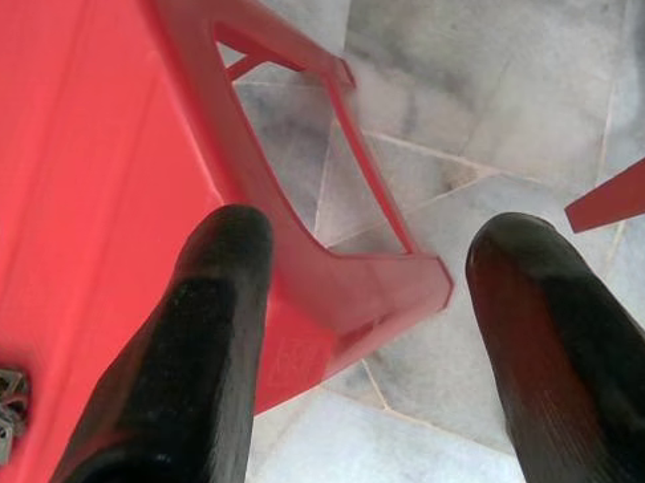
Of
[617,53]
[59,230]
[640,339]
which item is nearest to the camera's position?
[640,339]

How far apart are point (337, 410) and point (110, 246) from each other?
0.49 m

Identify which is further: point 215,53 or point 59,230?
point 215,53

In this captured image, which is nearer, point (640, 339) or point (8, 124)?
point (640, 339)

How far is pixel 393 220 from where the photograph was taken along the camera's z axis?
0.55 meters

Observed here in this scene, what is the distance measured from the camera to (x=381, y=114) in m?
0.64

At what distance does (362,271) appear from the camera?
333 millimetres

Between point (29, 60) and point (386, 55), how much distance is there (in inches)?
18.58

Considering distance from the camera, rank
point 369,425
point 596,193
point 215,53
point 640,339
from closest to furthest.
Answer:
point 640,339
point 215,53
point 596,193
point 369,425

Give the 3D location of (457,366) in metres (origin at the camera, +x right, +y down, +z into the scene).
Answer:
(0.157, 0.146, 0.630)

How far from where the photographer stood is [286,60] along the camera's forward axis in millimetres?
434

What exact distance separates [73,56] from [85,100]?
0.068ft

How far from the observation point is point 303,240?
0.871ft

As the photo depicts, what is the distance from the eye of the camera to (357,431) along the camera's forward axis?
2.175ft

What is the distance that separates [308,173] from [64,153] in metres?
0.45

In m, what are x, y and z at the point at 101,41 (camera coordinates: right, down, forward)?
(-0.096, -0.087, 0.230)

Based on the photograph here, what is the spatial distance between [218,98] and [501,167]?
44.7 centimetres

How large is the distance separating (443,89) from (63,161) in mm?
486

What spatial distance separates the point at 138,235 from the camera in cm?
22.7

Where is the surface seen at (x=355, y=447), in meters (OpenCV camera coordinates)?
(0.040, 0.252, 0.665)

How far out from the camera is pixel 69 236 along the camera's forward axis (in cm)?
23.7

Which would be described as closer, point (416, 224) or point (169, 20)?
point (169, 20)

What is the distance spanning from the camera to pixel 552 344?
6.8cm
